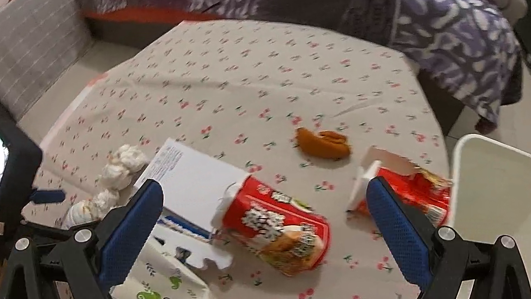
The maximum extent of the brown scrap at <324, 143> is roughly 6.0 cm.
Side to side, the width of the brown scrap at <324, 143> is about 3.0 cm.
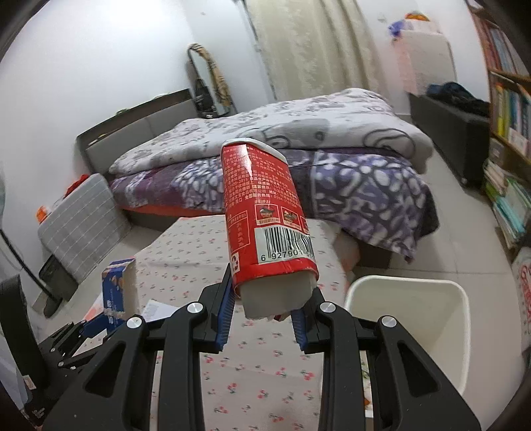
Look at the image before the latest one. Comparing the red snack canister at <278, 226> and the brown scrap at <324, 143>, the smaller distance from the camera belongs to the red snack canister.
